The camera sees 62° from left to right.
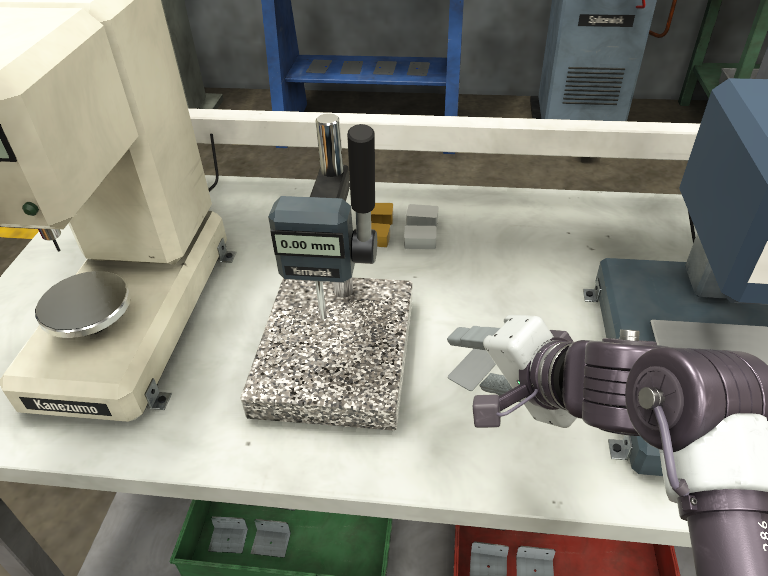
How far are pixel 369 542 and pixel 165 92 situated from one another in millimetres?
1062

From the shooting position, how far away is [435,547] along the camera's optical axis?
1464mm

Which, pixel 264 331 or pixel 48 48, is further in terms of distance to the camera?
pixel 264 331

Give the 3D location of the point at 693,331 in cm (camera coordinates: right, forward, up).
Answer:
(45.3, 93.4, -6.4)

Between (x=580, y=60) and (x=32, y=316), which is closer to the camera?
(x=32, y=316)

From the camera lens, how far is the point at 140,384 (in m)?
0.91

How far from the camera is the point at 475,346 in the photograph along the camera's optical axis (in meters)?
0.68

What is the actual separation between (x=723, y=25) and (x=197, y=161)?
126.74 inches

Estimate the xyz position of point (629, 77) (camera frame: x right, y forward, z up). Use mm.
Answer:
(1161, 3019, 995)

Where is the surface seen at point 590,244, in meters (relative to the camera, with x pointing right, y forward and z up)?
(0.389, 1.202, 0.082)

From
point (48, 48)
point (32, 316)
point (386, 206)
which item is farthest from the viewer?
point (386, 206)

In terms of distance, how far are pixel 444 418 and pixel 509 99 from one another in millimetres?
3053

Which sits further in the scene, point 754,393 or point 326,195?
point 326,195

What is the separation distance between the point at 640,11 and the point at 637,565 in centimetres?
238.0

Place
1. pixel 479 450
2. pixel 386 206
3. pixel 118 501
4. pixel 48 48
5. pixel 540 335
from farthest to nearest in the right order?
pixel 118 501
pixel 386 206
pixel 479 450
pixel 48 48
pixel 540 335

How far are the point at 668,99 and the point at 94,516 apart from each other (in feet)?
11.29

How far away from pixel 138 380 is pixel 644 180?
8.764ft

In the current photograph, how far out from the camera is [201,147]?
10.887 feet

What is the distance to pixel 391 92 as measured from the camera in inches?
147.05

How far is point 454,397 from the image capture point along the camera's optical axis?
0.94 metres

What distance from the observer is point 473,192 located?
1.34 metres

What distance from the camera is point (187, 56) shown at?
3.36 meters

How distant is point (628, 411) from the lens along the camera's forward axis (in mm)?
476
